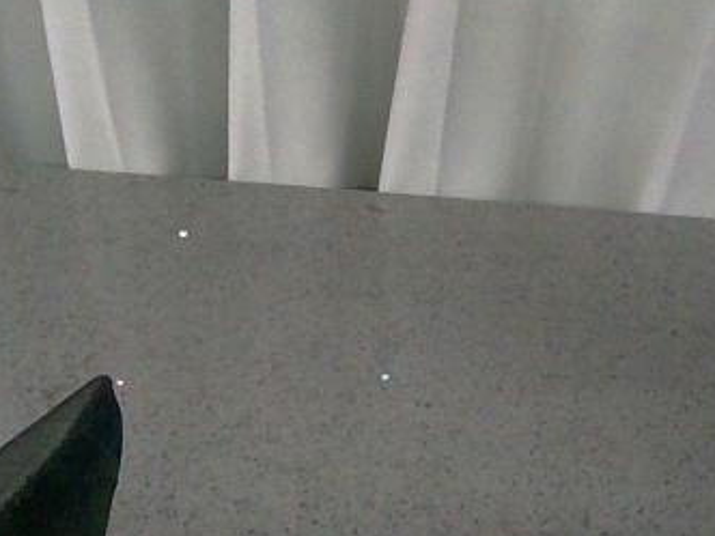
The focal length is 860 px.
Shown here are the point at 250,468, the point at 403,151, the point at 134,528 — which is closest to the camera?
the point at 134,528

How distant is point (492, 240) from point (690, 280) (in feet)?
0.458

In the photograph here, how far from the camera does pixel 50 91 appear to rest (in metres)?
0.667

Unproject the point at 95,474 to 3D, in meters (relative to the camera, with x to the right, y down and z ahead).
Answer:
(-0.028, 0.022, 0.093)

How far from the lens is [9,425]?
1.529 ft

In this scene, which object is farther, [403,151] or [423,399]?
[403,151]

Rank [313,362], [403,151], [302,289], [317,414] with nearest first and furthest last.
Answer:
[317,414] < [313,362] < [302,289] < [403,151]

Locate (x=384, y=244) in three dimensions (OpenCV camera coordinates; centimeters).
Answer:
(2.0, -1.7, 61.3)

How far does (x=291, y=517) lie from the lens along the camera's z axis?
0.419 m

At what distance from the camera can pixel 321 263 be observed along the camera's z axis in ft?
1.943

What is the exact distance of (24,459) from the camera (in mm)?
83

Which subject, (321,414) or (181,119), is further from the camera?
(181,119)

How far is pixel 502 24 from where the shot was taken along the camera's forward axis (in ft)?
1.902

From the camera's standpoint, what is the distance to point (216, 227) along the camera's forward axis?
2.062ft

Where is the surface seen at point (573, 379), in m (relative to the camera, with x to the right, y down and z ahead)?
(0.126, 0.065, 0.499)

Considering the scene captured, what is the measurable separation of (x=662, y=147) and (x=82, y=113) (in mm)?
436

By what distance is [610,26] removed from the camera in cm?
58.8

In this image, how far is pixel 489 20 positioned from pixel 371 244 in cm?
17.5

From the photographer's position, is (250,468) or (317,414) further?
(317,414)

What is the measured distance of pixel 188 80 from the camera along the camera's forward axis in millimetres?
666

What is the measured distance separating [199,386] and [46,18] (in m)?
0.295

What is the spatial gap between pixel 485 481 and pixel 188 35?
39.8 centimetres

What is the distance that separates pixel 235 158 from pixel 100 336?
200mm
